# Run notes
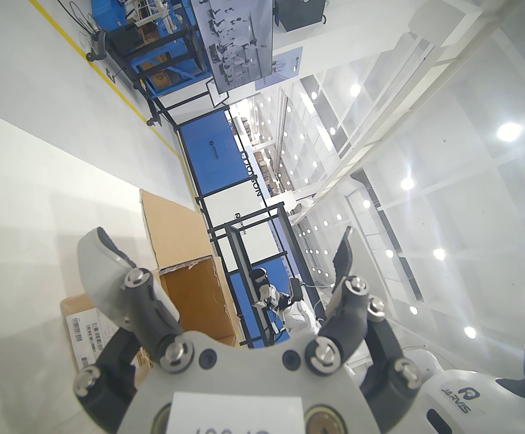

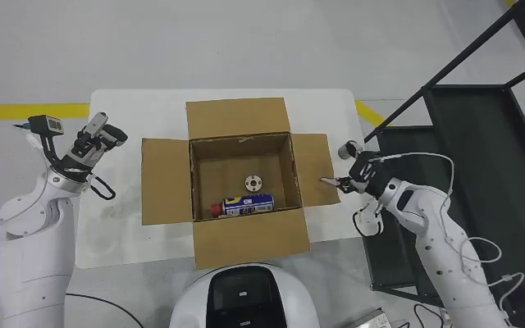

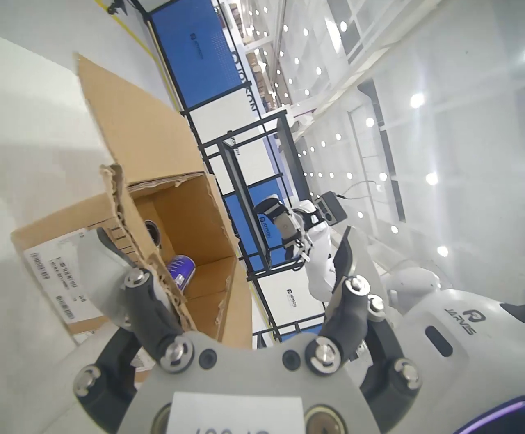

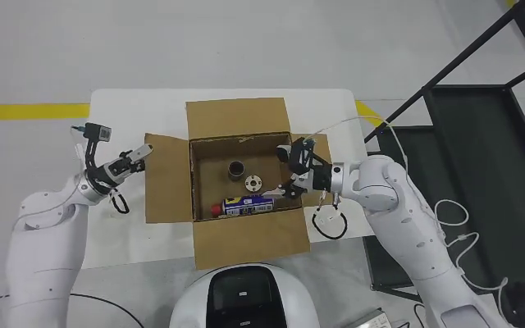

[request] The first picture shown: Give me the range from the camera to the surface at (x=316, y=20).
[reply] 2.87 m
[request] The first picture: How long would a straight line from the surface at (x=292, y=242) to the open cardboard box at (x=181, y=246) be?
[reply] 0.84 m
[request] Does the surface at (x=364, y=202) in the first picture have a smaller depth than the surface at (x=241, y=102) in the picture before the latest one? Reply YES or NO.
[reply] NO
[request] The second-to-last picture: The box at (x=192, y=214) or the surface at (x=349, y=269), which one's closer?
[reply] the surface at (x=349, y=269)
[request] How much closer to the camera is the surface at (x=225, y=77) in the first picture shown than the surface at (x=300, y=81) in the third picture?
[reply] 2.49 m
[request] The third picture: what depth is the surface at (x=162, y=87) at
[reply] 2.68 m
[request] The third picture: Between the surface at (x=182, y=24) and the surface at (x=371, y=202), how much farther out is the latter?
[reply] 2.81 m
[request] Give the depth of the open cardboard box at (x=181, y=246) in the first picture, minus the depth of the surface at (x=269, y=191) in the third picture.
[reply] -2.86 m
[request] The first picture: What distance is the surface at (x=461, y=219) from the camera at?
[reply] 3.88 m
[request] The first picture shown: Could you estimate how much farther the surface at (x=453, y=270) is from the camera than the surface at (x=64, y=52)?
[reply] 2.70 m
